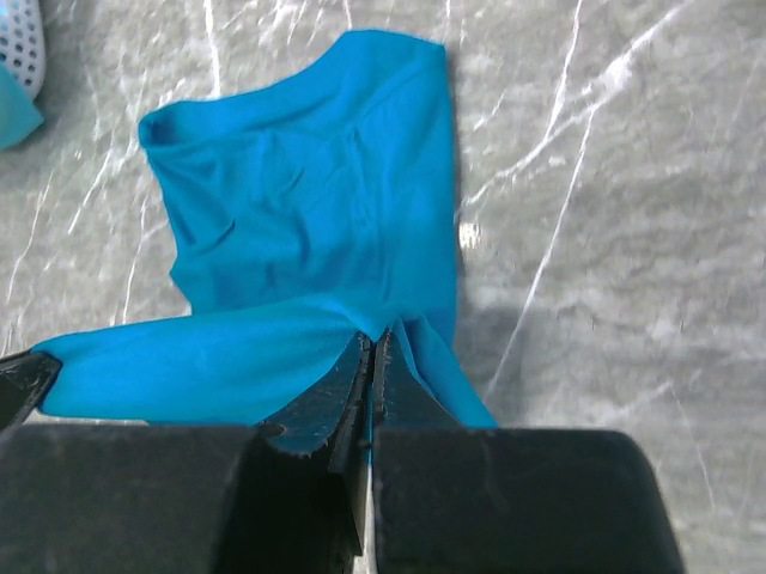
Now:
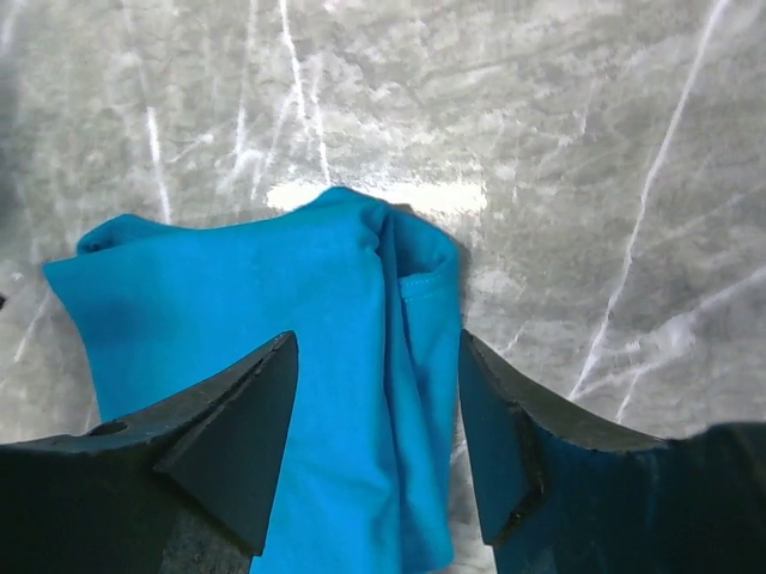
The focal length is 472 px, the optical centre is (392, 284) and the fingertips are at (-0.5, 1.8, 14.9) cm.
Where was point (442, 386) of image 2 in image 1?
[438, 164]
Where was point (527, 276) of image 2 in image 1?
[503, 55]
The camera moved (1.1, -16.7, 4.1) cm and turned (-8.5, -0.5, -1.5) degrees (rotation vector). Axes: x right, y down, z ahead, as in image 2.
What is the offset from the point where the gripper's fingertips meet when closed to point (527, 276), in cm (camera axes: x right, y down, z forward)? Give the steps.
Match in image 1: (503, 55)
Lens distortion: small
Without the rotation = (503, 55) rotated by (8.5, 0.5, 1.5) degrees = (525, -36)
Disparity in y = -36 - 276 = -312 px
Pixels from centre = -36 - 284 = -320 px
Depth = (focal length · move down - pixels from centre · move ahead) / disparity = (472 · (-16.7) - (-320) · 4.1) / (-312) = (-7882.4 - (-1312)) / (-312) = -6570.4 / (-312) = 21.1 cm
Right of the camera = (x - centre x) · depth / focal length = (527 - 392) · 21.1 / 472 = 6.0 cm
Down from the camera = (y - centre y) · depth / focal length = (276 - 284) · 21.1 / 472 = -0.4 cm
From the fingertips = (right, down, depth) - fingertips = (6.0, -0.4, 21.1) - (-0.5, 1.8, 14.9) = (6.5, -2.2, 6.2) cm
If I closed now, would that point be between the fingertips? no
